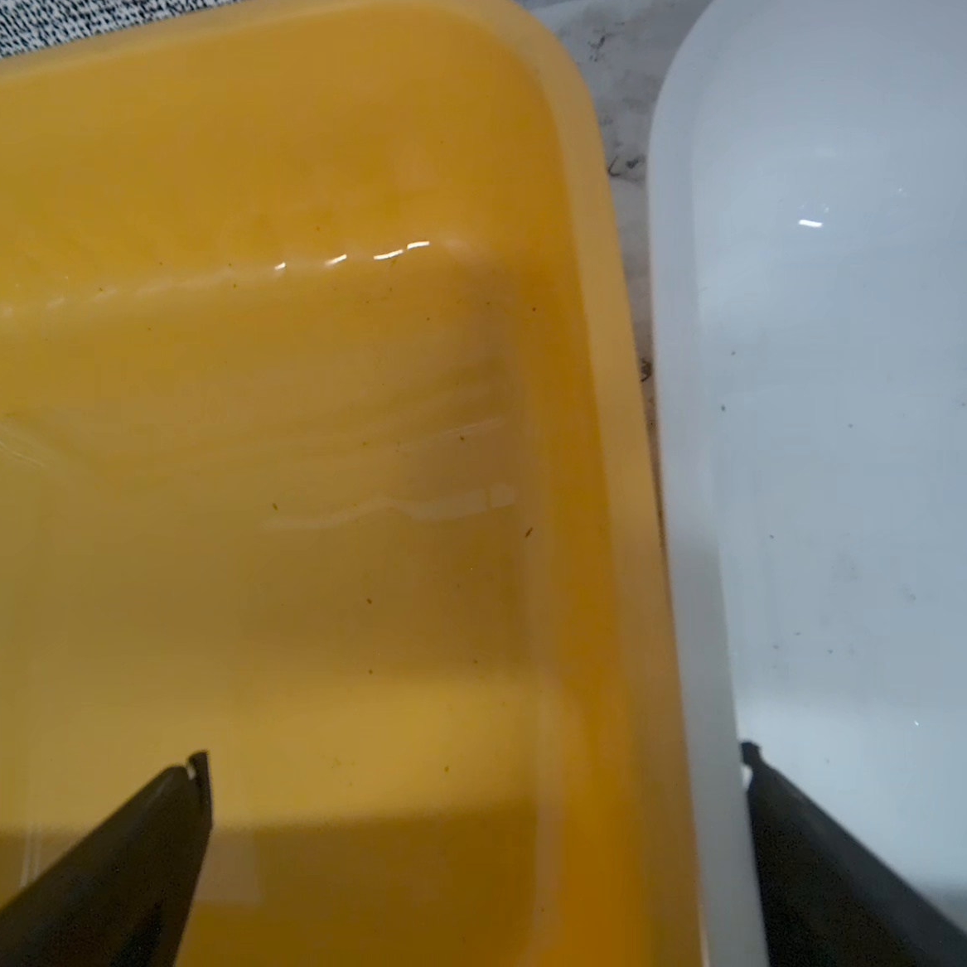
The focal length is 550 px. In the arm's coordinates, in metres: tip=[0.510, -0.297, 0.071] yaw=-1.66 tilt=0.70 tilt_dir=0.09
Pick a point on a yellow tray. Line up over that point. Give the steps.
Yellow tray: at (149, 451)
Spot straight below the gripper: (487, 726)
Error right in the image ~ -0.109 m
Error up in the image ~ 0.077 m
Image right, in the arm's axes = (cos(yaw), sin(yaw)) = (cos(-1.66), sin(-1.66)) = (-0.089, -0.996)
Image up, in the arm's axes = (-sin(yaw), cos(yaw)) = (0.996, -0.089)
Move = error right * image right + error up * image up = -0.109 * (-0.089, -0.996) + 0.077 * (0.996, -0.089) = (0.086, 0.102) m
Target = tip + move = (0.510, -0.297) + (0.086, 0.102) = (0.596, -0.195) m
Length of the move = sqrt(0.086**2 + 0.102**2) = 0.133 m
Lined up to begin with (within 0.02 m)? 0.133 >= 0.02, so no
